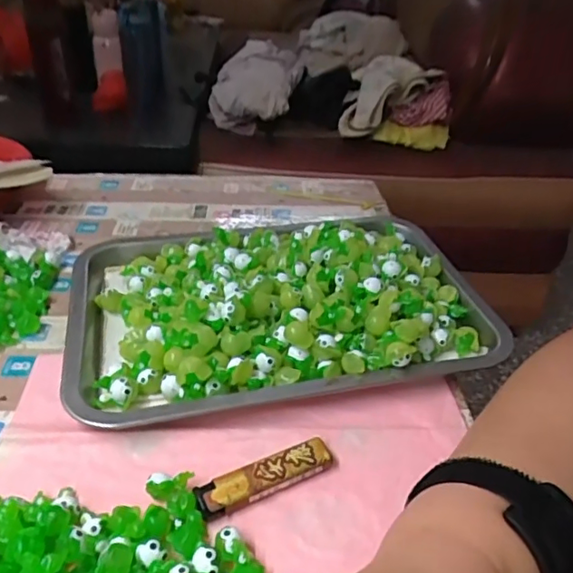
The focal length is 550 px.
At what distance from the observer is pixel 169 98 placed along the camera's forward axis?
1145mm

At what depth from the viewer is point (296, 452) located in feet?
1.054

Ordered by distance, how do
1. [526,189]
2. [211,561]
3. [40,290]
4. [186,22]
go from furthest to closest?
[186,22], [526,189], [40,290], [211,561]

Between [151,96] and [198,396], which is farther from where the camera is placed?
[151,96]

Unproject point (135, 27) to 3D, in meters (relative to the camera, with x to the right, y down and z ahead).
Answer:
(-0.274, -0.470, 1.003)

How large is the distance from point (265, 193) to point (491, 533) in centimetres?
43.3

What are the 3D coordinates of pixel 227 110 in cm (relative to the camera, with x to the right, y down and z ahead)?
(-11.1, -32.8, 102.9)

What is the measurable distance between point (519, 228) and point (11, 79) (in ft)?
3.633

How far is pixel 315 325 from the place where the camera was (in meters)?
0.389

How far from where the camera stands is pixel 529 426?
290 mm

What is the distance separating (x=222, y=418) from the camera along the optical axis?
0.350m

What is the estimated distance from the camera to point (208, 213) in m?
0.555

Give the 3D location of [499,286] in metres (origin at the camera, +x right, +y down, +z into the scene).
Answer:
(0.467, -0.001, 1.213)

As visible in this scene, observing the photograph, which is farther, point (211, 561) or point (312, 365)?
point (312, 365)

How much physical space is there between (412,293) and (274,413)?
136 mm

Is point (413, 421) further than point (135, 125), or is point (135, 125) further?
point (135, 125)

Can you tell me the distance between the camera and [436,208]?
1051mm

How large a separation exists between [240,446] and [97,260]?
0.215 m

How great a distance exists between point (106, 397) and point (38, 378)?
6.2cm

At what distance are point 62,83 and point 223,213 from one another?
70.3 centimetres

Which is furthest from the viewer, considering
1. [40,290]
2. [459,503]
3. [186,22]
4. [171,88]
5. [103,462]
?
[186,22]

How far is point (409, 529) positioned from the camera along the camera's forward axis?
0.224m

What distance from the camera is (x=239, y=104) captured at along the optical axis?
3.280ft
